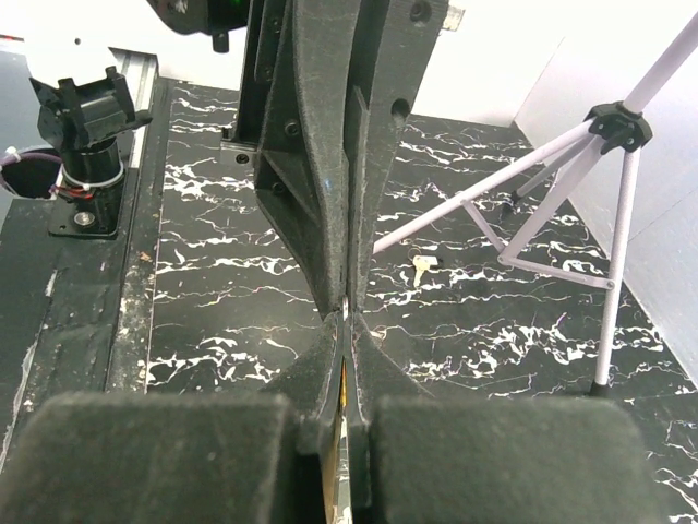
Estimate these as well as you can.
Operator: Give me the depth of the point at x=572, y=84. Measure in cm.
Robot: 81.2cm
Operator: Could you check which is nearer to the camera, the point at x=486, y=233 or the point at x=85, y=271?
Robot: the point at x=85, y=271
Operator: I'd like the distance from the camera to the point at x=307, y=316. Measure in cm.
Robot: 49.4cm
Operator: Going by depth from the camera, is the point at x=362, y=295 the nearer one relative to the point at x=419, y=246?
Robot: yes
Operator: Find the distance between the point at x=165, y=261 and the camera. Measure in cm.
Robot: 48.8cm
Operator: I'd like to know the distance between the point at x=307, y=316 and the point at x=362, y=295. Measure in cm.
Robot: 34.5cm
